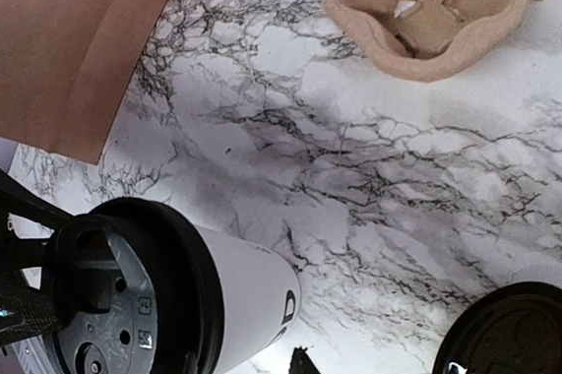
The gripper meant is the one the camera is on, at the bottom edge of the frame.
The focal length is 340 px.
how much do we translate the arm in the plane normal to the approach direction to target the round black plastic lid at (497, 371)
Report lengths in millimetres. Answer in JSON. Use signs: + is right and up.
=> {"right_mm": 129, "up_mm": -44}
Distance from the jaw tips to the round black plastic lid at (497, 371) along the approach axis? Report lengths in millimetres. Answer in JSON.
=> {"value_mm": 8}
